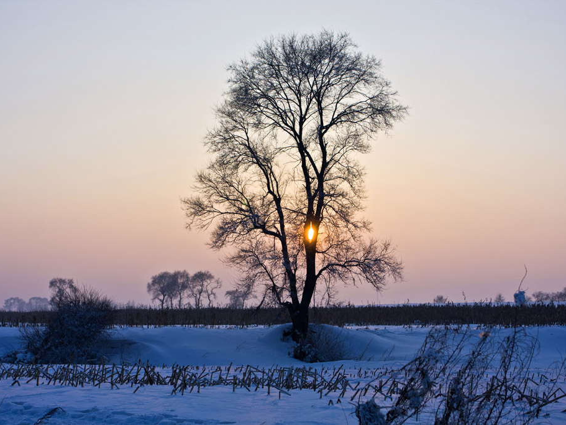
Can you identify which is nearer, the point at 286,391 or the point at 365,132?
the point at 286,391

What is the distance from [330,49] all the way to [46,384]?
18423 millimetres

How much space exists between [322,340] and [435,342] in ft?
57.7

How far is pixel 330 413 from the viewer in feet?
19.3

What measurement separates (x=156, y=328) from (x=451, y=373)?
2005 centimetres

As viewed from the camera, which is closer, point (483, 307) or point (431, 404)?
point (431, 404)

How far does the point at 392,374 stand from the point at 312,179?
18.3 meters

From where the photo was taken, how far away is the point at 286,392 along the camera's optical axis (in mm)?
7084

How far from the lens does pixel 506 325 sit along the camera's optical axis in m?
25.2

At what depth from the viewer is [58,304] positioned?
18886mm

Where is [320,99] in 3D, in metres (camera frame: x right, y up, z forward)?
(1.66, 4.92, 22.48)

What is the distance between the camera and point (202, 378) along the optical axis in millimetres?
8912

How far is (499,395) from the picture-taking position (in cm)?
466

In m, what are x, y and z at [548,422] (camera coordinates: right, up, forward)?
(3.00, -2.36, 5.83)

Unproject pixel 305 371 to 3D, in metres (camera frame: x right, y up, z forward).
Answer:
(0.39, -2.75, 8.87)

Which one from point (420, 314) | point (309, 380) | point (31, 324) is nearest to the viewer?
point (309, 380)

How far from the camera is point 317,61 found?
22.4 metres

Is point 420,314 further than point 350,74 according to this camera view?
Yes

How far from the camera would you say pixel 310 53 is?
22.4 meters

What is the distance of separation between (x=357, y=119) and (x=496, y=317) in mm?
19065

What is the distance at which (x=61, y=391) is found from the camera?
7231mm

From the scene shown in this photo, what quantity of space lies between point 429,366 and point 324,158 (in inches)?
727

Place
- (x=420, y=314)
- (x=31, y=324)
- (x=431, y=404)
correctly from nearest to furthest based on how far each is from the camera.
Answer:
(x=431, y=404) → (x=31, y=324) → (x=420, y=314)
